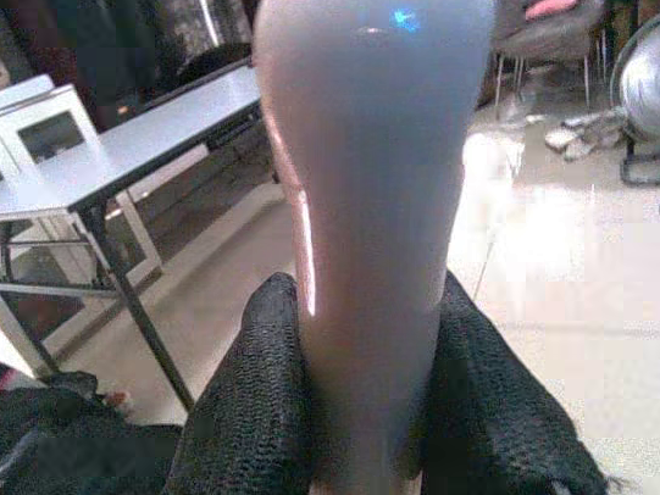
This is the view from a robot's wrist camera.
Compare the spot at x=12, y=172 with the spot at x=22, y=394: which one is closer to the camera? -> the spot at x=22, y=394
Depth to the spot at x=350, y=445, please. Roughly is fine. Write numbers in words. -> three inches
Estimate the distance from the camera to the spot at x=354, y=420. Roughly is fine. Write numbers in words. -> three inches
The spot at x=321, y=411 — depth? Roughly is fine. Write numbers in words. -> three inches
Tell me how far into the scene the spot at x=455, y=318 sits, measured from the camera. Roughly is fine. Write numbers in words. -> three inches
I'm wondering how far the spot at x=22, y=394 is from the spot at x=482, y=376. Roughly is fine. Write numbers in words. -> forty-nine inches
